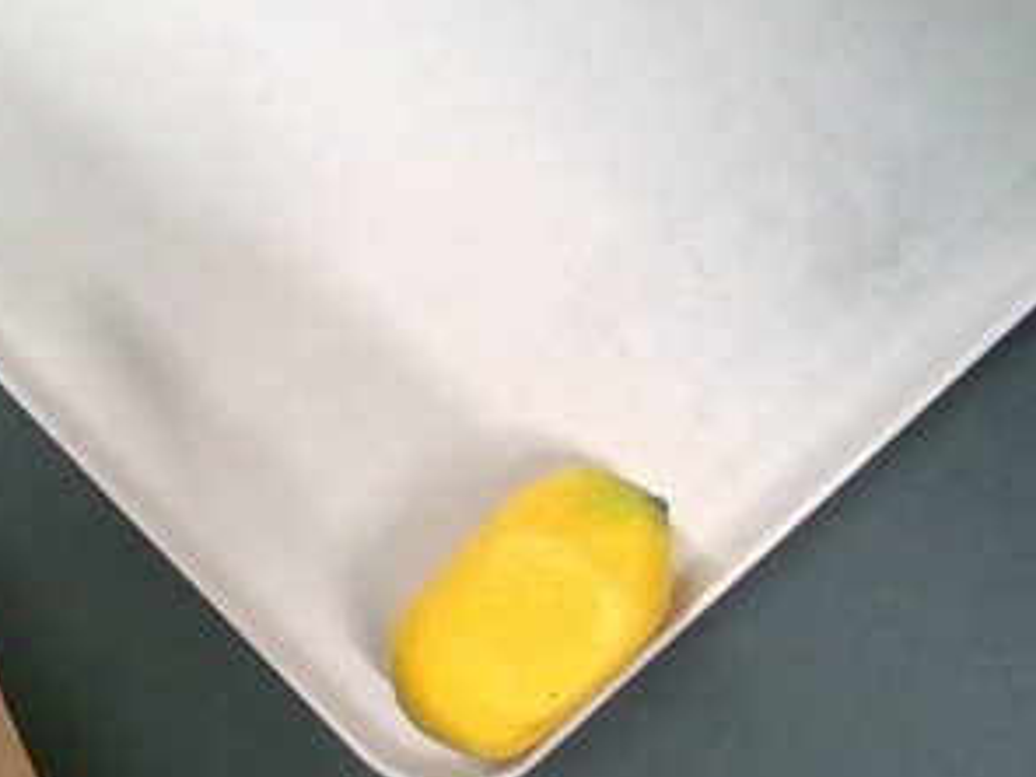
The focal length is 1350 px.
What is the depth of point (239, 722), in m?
0.389
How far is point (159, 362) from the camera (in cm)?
37.7
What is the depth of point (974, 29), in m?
0.324
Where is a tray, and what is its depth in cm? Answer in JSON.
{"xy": [404, 85], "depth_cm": 35.3}
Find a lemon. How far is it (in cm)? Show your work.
Location: (551, 600)
Edge pixels: (421, 724), (651, 494)
Apparent size = √((651 − 421)² + (724 − 494)²) = 325 px
Actual size ≈ 8.0 cm
Distance = focal length × actual size ÷ apparent size = 1350 × 8.0 ÷ 325 = 33.2 cm
